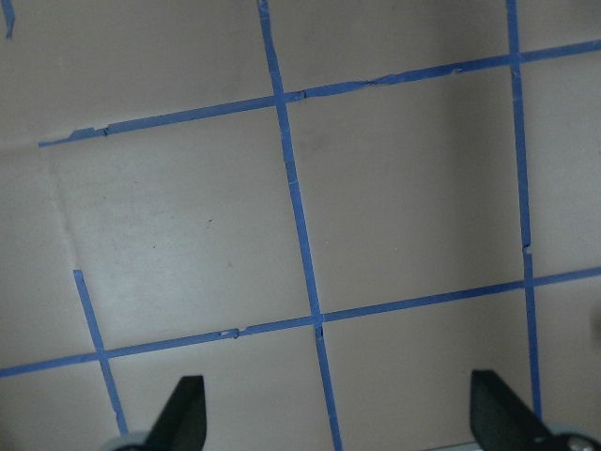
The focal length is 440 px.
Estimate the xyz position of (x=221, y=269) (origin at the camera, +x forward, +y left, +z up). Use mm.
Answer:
(475, 88, -46)

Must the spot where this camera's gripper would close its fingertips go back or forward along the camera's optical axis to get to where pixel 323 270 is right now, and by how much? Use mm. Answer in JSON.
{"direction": "forward", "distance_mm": 316}

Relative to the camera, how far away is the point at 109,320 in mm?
486

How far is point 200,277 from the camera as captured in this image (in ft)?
1.563

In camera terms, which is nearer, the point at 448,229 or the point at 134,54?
the point at 134,54

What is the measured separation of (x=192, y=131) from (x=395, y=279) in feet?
0.875

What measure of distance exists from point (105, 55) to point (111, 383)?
14.06 inches

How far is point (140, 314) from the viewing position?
0.484 m

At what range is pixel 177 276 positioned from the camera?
476 mm

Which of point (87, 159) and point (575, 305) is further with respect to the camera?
point (575, 305)

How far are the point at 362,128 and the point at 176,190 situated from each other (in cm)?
20.2

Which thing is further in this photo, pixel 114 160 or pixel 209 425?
pixel 209 425

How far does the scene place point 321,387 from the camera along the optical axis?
0.510 m

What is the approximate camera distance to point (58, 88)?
430 millimetres

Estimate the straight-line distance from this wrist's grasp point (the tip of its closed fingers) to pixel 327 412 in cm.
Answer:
39.3

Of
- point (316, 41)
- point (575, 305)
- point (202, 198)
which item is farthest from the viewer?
point (575, 305)

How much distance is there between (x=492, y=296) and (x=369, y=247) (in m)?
0.151

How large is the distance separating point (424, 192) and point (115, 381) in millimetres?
408

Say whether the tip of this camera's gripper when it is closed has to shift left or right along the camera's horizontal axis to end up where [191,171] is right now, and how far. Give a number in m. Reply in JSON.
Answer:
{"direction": "left", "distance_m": 0.126}

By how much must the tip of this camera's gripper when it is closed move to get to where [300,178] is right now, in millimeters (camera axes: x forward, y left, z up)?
(293, 13, 108)

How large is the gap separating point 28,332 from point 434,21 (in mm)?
541

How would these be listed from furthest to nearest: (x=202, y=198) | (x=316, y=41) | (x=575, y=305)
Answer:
(x=575, y=305) > (x=202, y=198) > (x=316, y=41)

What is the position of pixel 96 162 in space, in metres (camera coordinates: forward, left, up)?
(0.447, 0.211, 0.066)

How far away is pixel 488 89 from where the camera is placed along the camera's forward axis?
0.436 m

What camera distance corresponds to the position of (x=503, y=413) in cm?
12.1

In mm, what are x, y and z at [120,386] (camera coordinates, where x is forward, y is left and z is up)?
(503, 209, -185)

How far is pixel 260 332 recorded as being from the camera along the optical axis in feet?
1.615
